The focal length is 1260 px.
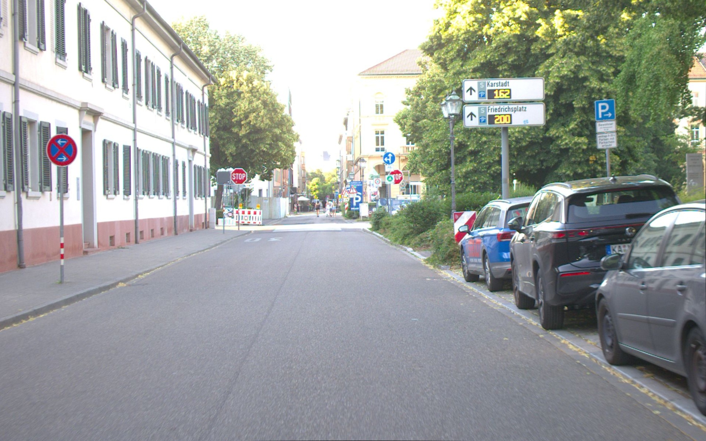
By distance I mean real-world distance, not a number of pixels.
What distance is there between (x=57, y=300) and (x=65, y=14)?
13.9m

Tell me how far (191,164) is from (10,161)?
31385 mm

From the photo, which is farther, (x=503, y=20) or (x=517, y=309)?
(x=503, y=20)

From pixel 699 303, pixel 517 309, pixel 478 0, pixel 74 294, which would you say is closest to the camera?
pixel 699 303

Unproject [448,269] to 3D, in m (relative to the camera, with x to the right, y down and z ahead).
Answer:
(2.05, 1.12, 26.54)

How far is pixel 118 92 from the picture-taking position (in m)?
38.1

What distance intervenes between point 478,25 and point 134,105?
74.9ft

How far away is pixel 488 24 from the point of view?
5884 centimetres

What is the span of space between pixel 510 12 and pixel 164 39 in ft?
56.7

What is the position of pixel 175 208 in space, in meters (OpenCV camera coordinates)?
(-7.14, -0.29, 51.53)

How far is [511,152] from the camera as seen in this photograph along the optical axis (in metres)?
57.7

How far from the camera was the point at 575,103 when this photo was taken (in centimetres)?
5762

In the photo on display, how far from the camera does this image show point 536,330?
1426 centimetres

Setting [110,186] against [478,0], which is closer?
[110,186]

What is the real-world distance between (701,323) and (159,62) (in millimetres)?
39574

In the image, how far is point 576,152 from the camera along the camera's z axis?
5761 cm

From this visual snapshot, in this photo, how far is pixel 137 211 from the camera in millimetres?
41394

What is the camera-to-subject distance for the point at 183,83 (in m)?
54.6

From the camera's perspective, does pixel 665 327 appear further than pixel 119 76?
No

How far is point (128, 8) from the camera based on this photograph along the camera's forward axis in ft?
132

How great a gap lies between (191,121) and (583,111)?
1798cm

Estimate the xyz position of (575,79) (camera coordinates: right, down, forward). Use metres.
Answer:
(10.03, -6.05, 56.20)

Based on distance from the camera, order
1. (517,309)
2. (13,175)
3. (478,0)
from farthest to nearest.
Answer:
(478,0) → (13,175) → (517,309)
